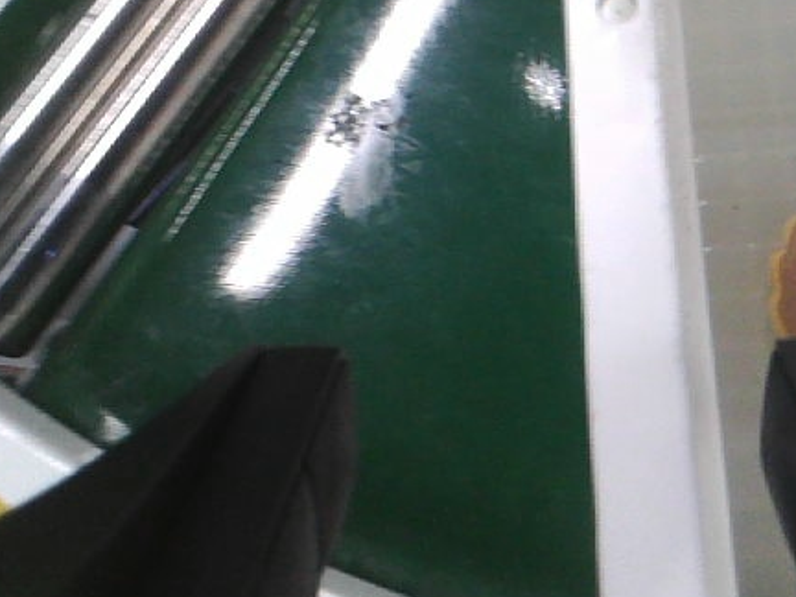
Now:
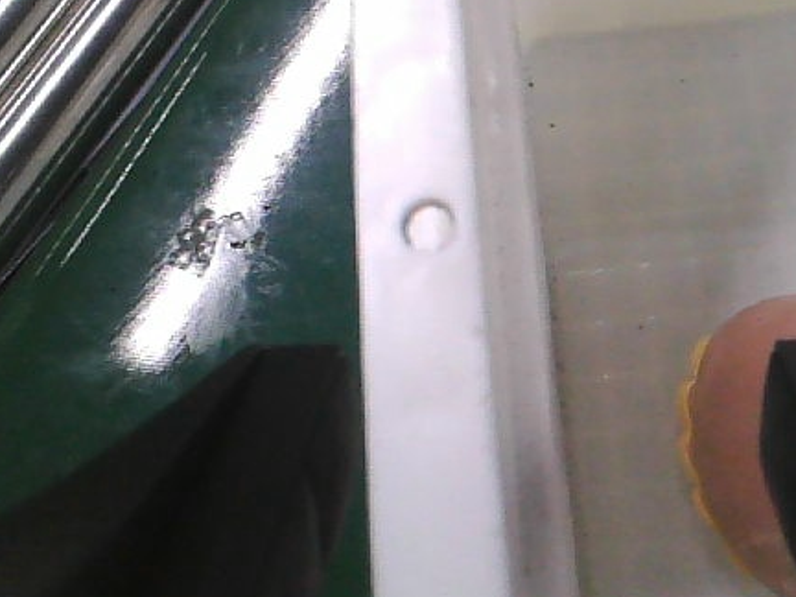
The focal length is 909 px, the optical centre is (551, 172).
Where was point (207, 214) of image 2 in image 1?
[357, 100]
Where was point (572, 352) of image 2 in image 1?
hidden
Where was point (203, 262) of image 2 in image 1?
[355, 141]
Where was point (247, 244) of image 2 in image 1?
[392, 126]
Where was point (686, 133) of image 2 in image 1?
[786, 37]
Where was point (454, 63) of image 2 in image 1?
out of view
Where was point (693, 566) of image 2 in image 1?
hidden
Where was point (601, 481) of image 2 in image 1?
hidden
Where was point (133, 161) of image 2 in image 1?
[295, 53]
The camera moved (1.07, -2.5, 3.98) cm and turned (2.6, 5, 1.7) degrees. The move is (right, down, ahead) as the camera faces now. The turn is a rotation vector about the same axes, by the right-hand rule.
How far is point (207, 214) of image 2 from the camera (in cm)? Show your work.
Match in image 1: (357, 100)
Lens distortion: small
With the camera's turn undone = (357, 100) rotated by (-2.6, -5, -1.7) degrees = (271, 147)
Shift in y = 147 - 214 = -67 px
Pixels from centre = 147 - 172 = -25 px
Depth = (focal length * move down - pixels from centre * move ahead) / shift = (909 * (-2.5) - (-25) * 3.98) / (-67) = (-2272.5 - (-99.5)) / (-67) = -2173 / (-67) = 32.4 cm
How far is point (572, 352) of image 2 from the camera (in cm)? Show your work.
Match in image 1: hidden, so can't triangulate
Depth by eye: about 30.2 cm
